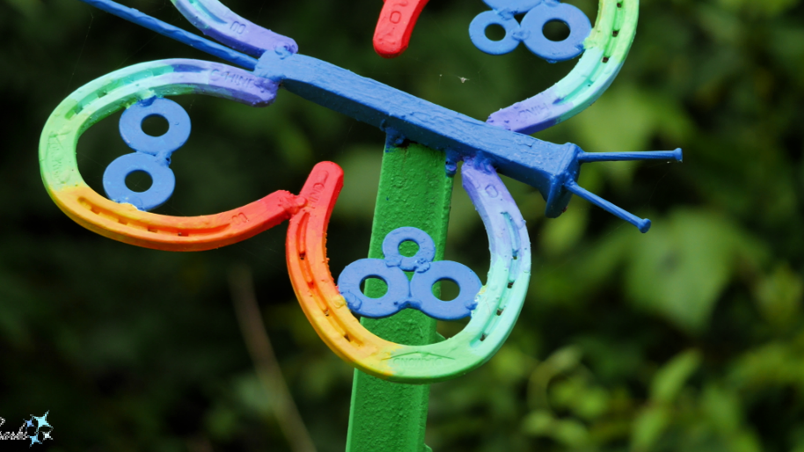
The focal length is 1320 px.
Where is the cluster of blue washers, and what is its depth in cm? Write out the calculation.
Position in the image: (406, 287)
Opposite edges: (340, 275), (480, 285)
Size in the image = sqrt((480 - 340)^2 + (285 - 275)^2) = 140 px
Real size ≈ 6.8 cm
Depth = focal length * real size / size in the image = 1320 * 6.8 / 140 = 64.1 cm
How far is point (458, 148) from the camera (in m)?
0.676
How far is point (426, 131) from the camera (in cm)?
67.4
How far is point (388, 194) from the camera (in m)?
0.680
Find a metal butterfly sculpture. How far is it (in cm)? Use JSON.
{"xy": [354, 101], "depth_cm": 67.7}
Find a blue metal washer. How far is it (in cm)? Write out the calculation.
Position in the image: (374, 302)
Opposite edges: (339, 277), (406, 298)
Size in the image = sqrt((406 - 339)^2 + (298 - 277)^2) = 70 px
Real size ≈ 3.4 cm
Depth = focal length * real size / size in the image = 1320 * 3.4 / 70 = 64.1 cm
